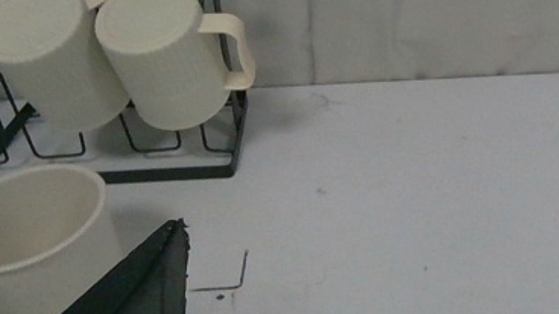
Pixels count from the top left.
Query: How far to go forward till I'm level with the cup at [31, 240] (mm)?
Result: Ignoring sideways offset, the cup at [31, 240] is ahead of the fingertips along the approach axis by 225 mm.
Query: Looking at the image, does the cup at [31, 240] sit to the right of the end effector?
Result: nope
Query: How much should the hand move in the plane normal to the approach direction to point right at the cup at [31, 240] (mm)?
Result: The in-plane displacement from the gripper axis to the cup at [31, 240] amounts to 234 mm left and 225 mm down.
